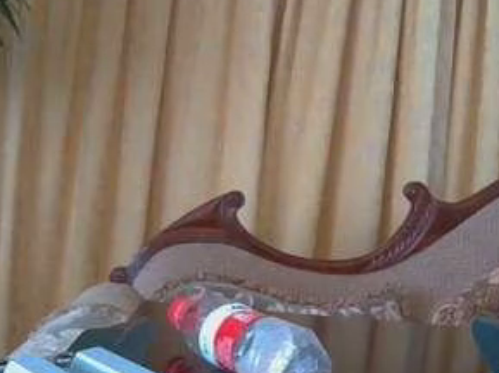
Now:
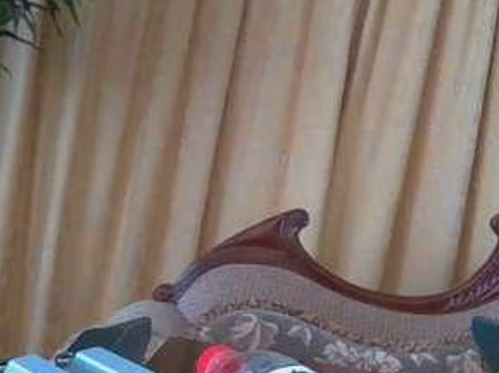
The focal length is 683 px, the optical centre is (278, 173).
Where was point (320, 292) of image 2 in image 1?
[259, 263]
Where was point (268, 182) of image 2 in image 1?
[206, 166]
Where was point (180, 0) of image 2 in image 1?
[111, 4]
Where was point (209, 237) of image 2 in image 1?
[155, 220]
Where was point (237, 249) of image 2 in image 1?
[182, 231]
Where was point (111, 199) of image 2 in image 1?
[60, 193]
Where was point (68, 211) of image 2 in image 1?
[20, 208]
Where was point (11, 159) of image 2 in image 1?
out of view
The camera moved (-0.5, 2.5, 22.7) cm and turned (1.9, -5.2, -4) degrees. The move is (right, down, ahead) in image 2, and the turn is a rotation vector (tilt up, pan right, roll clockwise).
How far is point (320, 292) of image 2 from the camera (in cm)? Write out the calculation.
In image 1: (259, 263)
Lens distortion: small
Without the rotation = (259, 263) rotated by (-1.9, 5.2, 4) degrees = (314, 287)
Parallax in x = 314 - 320 = -6 px, too small to triangulate
Depth ≈ 178.1 cm
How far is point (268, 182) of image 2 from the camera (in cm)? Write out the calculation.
In image 1: (206, 166)
Lens distortion: small
Without the rotation = (206, 166) rotated by (-1.9, 5.2, 4) degrees = (268, 186)
Parallax in y = 186 - 182 = 4 px, too small to triangulate
Depth ≈ 237.8 cm
